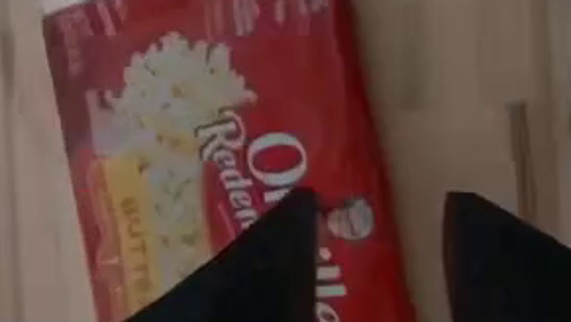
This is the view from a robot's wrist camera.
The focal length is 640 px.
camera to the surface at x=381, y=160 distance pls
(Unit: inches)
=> About 6.5 inches.
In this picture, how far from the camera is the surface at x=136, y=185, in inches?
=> Depth: 7.8 inches.
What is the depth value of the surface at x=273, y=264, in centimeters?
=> Approximately 7.7 centimeters.
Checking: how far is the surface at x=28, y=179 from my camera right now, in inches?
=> 8.8 inches, roughly.
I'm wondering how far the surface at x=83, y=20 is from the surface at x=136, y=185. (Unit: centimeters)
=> ~5.4 centimeters
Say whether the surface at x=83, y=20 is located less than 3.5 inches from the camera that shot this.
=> no
